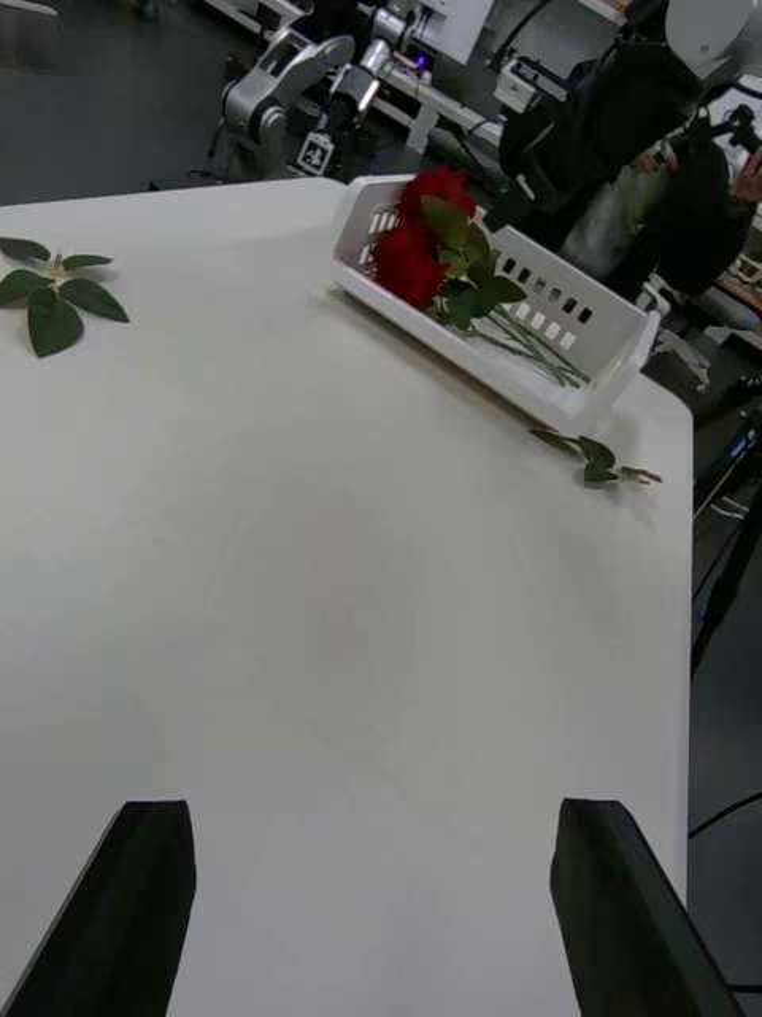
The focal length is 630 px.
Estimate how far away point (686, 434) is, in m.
0.896
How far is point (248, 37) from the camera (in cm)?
468.6
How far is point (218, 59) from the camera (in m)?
4.649
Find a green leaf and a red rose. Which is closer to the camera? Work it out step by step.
Green leaf: pixel (86, 294), depth ≈ 50.8 cm
Red rose: pixel (448, 185), depth ≈ 70.8 cm
Comparison: 50.8 < 70.8
Closer to the camera: green leaf
